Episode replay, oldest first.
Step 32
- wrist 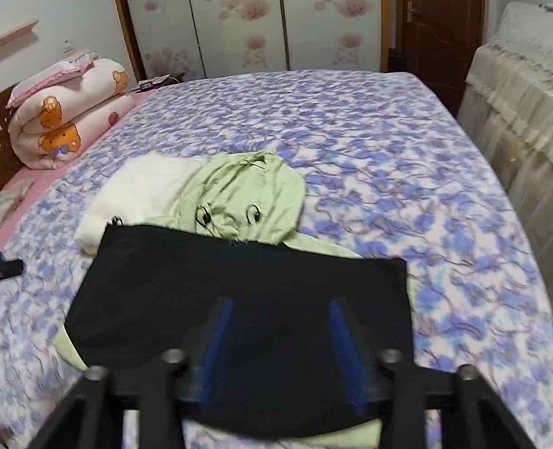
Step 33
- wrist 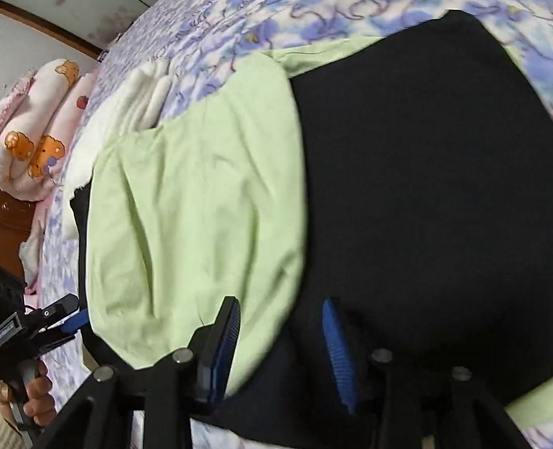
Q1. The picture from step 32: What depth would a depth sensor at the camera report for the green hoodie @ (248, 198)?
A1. about 51.5 centimetres

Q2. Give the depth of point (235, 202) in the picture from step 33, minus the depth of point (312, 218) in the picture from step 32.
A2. -30.1 centimetres

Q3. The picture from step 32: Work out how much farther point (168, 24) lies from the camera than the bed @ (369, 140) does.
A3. about 98.6 centimetres

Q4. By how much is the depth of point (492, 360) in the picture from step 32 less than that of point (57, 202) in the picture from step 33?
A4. 41.4 centimetres

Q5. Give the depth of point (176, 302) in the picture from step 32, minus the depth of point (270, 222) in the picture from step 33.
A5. 21.9 centimetres

